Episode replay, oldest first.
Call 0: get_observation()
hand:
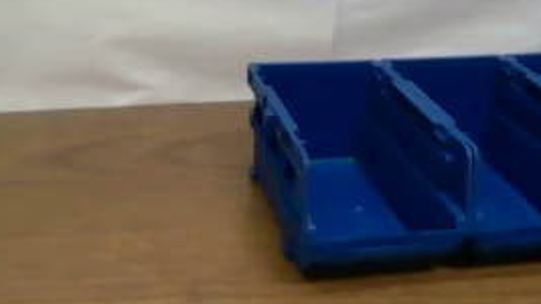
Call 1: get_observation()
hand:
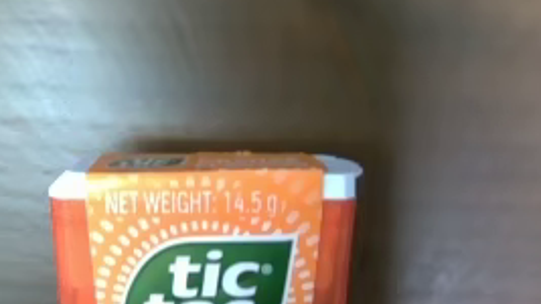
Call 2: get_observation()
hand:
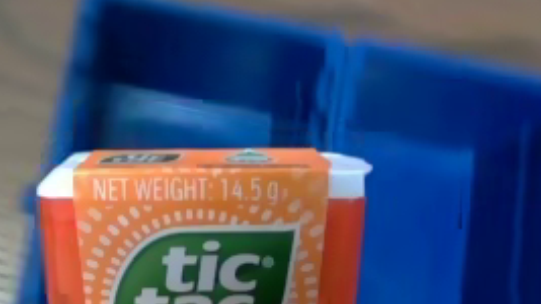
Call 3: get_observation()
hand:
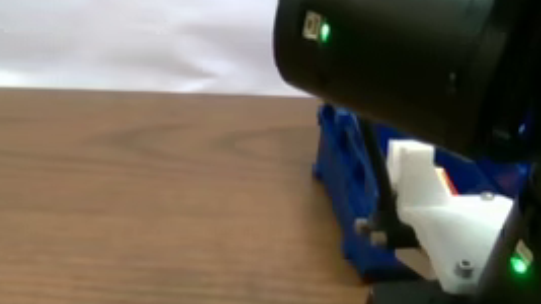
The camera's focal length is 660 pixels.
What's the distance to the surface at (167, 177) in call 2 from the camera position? From the lens, the surface at (167, 177) in call 2 is about 7.1 centimetres away.
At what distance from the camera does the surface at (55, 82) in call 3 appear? The depth of the surface at (55, 82) in call 3 is 58.6 centimetres.
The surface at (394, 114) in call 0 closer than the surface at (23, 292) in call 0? No
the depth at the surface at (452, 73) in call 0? The distance from the camera to the surface at (452, 73) in call 0 comes out to 52.3 centimetres.
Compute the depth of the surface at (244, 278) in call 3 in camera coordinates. Relative to the camera, the surface at (244, 278) in call 3 sits at a depth of 38.4 centimetres.
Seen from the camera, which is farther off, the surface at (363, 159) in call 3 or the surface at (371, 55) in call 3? Of the surface at (363, 159) in call 3 and the surface at (371, 55) in call 3, the one sitting further away is the surface at (363, 159) in call 3.
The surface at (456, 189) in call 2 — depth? Relative to the camera, the surface at (456, 189) in call 2 sits at a depth of 33.1 centimetres.
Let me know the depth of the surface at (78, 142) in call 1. Seen from the camera, the surface at (78, 142) in call 1 lies at a depth of 9.8 centimetres.
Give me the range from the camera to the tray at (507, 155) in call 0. In camera coordinates, the tray at (507, 155) in call 0 has a depth of 50.9 centimetres.
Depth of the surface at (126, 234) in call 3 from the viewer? The surface at (126, 234) in call 3 sits 41.0 centimetres from the camera.
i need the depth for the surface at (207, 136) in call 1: The range from the camera to the surface at (207, 136) in call 1 is 10.0 centimetres.
